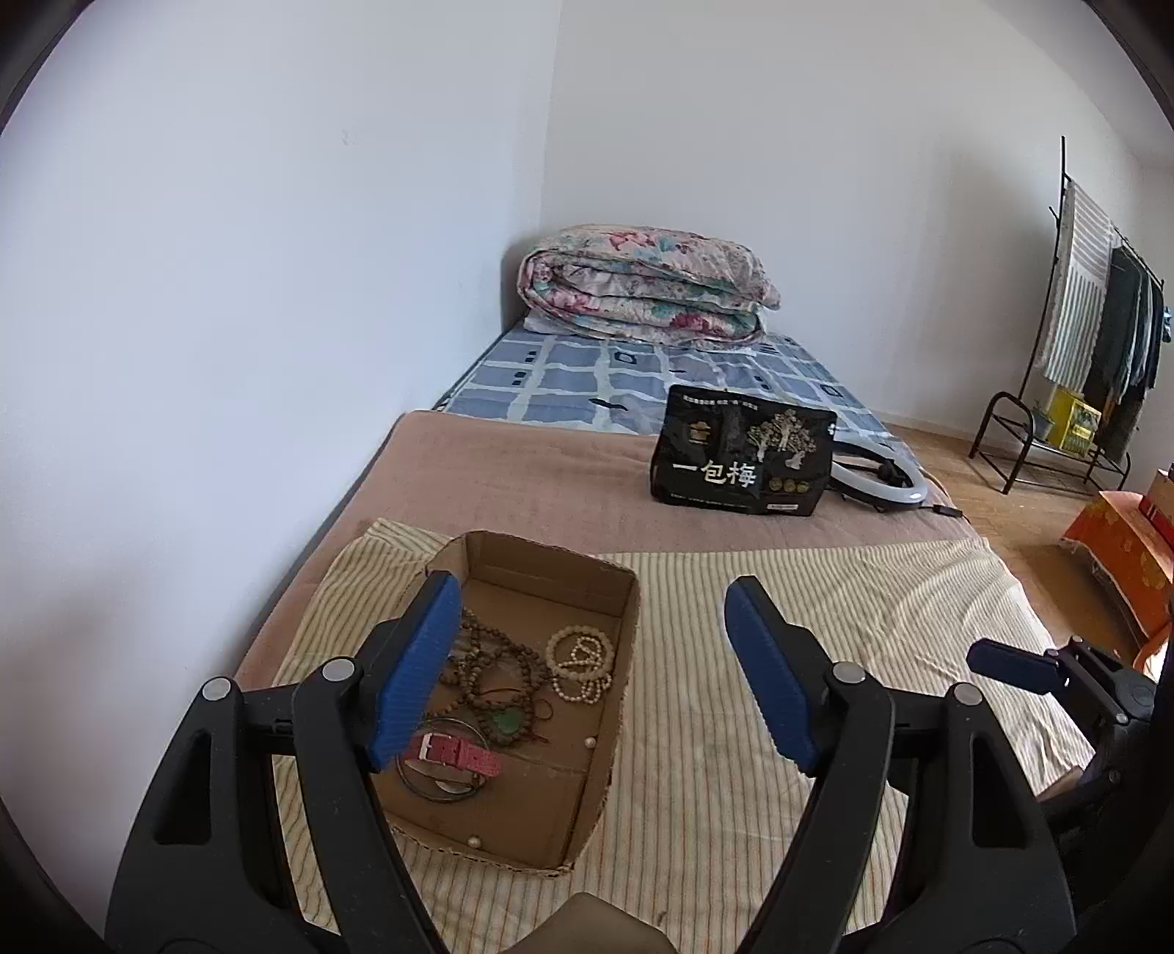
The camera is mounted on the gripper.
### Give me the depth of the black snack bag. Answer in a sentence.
Along the camera's viewing axis, the black snack bag is 55.1 centimeters out.

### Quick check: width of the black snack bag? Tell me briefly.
The black snack bag measures 14.7 centimeters across.

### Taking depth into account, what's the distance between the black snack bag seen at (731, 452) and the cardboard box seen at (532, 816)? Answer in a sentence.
As the crow flies, the black snack bag seen at (731, 452) to the cardboard box seen at (532, 816) is 45.9 centimeters.

